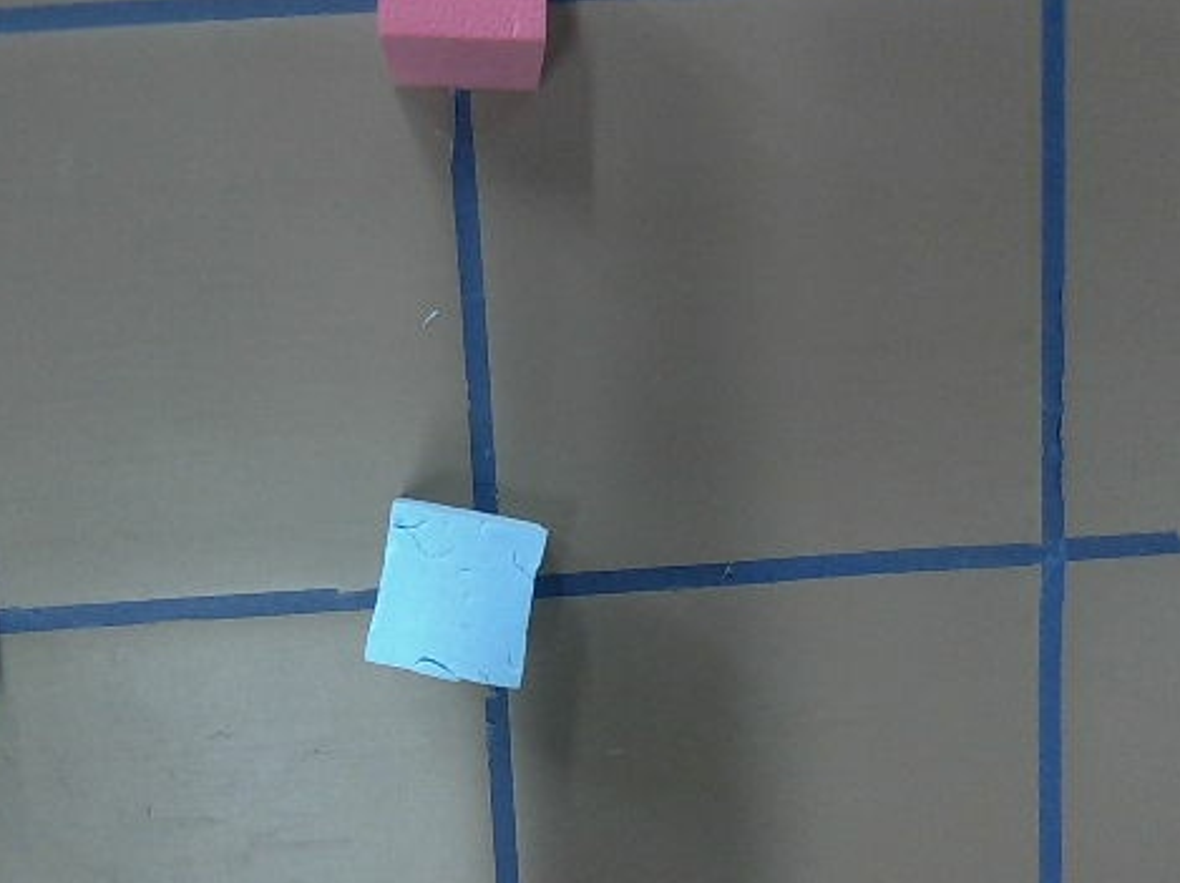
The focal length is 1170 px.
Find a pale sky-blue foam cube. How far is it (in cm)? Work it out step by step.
Location: (459, 567)
Edge pixels: (441, 678), (472, 510)
Size in pixels = sqrt((472 - 441)**2 + (678 - 510)**2) = 171 px
Real size ~ 6.4 cm
Distance from the camera = focal length * real size / size in pixels = 1170 * 6.4 / 171 = 43.8 cm
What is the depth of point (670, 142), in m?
0.47
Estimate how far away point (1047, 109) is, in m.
0.47
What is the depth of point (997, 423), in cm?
49.0
